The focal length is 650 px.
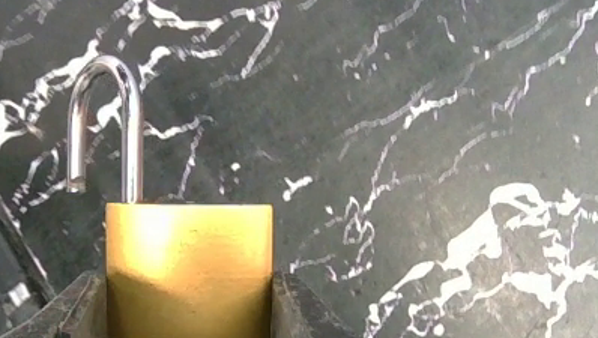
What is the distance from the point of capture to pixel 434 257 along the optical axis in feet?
0.976

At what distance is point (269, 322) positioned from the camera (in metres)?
0.140

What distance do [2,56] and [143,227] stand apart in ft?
0.866

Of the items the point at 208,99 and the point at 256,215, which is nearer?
the point at 256,215

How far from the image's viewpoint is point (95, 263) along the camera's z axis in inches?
12.55

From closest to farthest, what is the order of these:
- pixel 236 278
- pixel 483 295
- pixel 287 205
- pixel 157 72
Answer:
1. pixel 236 278
2. pixel 483 295
3. pixel 287 205
4. pixel 157 72

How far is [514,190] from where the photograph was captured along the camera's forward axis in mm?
299

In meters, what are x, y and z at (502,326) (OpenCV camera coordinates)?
(0.086, 0.068, 0.287)

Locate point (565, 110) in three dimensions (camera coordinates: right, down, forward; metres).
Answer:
(0.116, -0.025, 0.304)

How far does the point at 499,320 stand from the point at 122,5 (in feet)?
0.802

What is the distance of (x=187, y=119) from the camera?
1.077 feet

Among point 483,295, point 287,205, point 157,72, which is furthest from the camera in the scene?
point 157,72

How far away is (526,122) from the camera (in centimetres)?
30.5

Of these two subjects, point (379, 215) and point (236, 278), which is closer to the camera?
point (236, 278)

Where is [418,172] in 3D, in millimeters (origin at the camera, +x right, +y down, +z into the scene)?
(53, 2, 307)

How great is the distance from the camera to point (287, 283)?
0.441 ft

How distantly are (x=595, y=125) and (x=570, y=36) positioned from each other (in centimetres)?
4.2

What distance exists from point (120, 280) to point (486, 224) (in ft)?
0.659

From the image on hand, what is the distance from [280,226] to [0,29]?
19.7 centimetres

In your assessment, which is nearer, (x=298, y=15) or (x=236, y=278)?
(x=236, y=278)

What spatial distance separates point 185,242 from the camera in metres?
0.138

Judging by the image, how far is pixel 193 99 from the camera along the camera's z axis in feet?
1.083

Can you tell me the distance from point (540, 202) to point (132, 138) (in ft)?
0.670
